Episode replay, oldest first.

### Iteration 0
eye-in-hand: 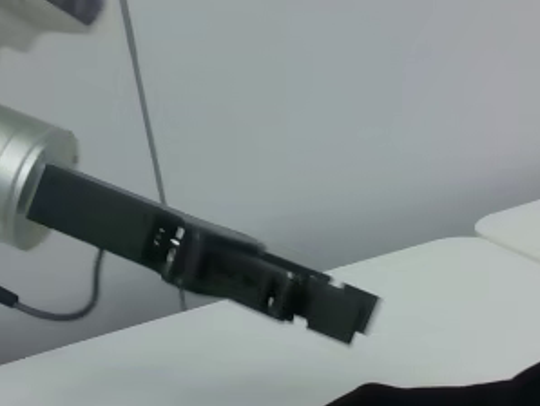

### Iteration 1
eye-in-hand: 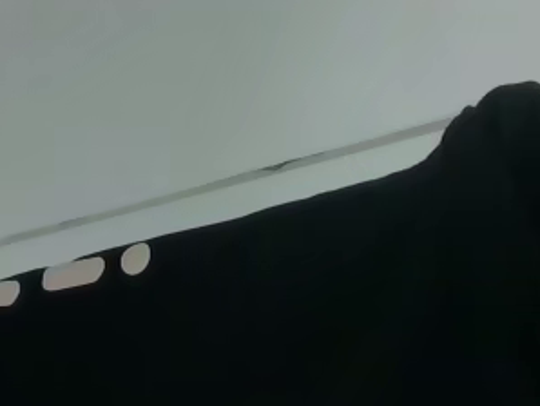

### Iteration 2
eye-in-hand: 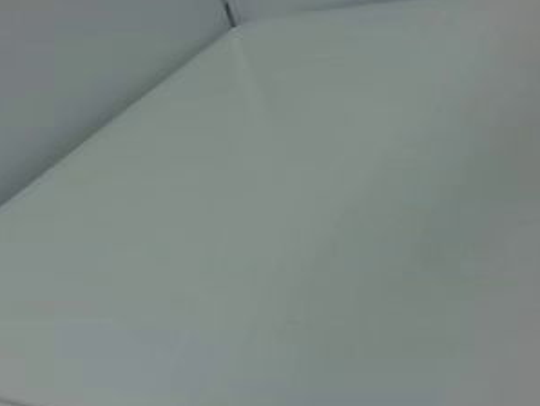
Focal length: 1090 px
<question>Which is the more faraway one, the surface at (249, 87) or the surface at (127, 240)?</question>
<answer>the surface at (249, 87)</answer>
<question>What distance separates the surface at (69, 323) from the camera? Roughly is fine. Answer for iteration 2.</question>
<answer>29 inches</answer>
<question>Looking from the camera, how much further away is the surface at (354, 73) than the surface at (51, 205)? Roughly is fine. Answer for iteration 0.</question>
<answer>14 inches</answer>
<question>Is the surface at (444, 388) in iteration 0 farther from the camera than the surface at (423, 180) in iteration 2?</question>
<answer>nope</answer>
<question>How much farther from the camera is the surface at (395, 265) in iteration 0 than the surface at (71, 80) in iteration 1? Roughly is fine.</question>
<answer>7 inches</answer>
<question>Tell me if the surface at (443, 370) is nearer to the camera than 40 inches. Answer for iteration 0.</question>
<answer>yep</answer>
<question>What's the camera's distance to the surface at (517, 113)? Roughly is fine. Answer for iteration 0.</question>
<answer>35 inches</answer>
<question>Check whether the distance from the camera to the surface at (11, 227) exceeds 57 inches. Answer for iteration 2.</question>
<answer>nope</answer>
